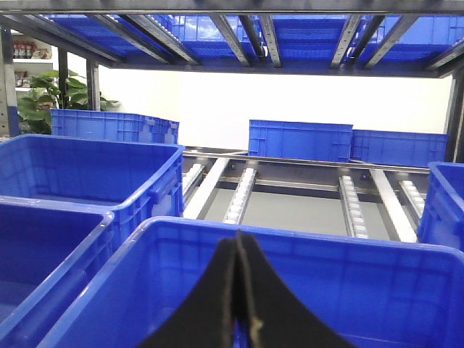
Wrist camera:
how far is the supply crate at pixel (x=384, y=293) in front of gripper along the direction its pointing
11.7 inches
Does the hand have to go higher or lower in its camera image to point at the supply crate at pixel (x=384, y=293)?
down
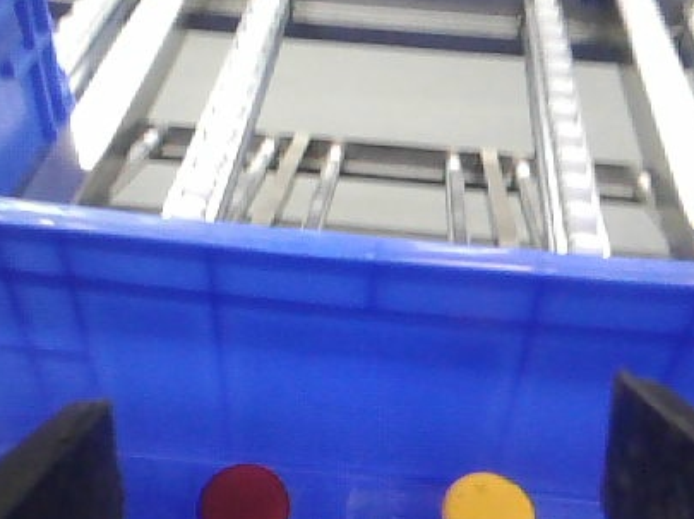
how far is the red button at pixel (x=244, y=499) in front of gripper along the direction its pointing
7.7 inches
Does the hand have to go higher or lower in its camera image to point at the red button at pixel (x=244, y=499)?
down
